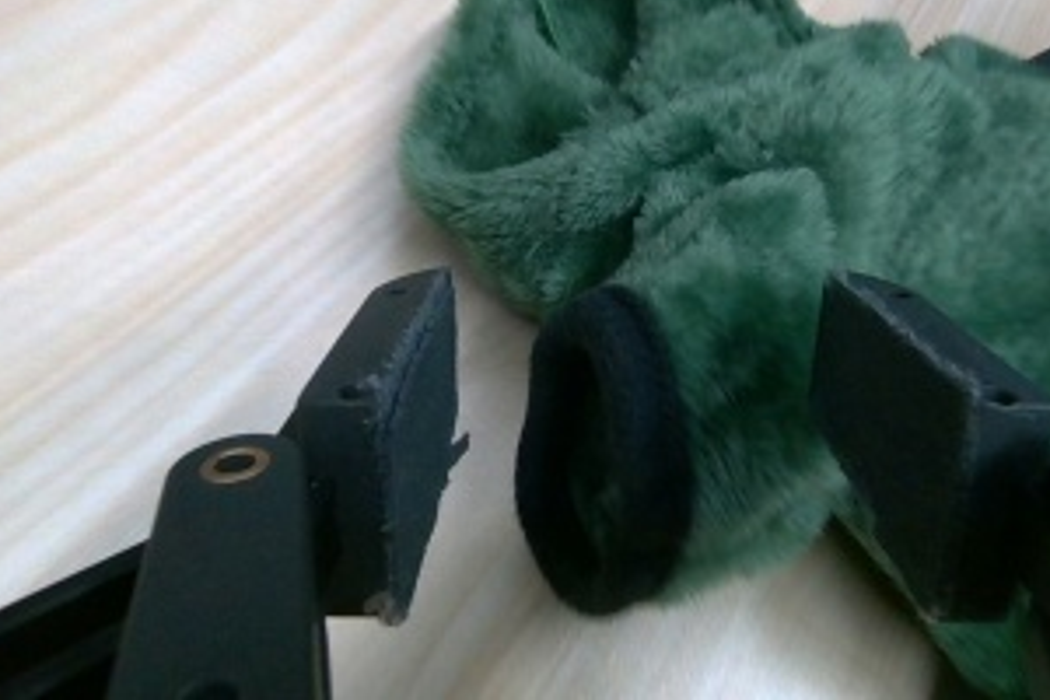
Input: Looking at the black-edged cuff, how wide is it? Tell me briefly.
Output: Looks like 1.2 inches.
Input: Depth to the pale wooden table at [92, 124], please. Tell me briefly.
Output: That's 6.9 inches.
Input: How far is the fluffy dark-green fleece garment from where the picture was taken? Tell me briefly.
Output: The fluffy dark-green fleece garment sits about 5.6 inches away.
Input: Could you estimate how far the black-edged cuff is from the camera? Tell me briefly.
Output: Approximately 4.8 inches.
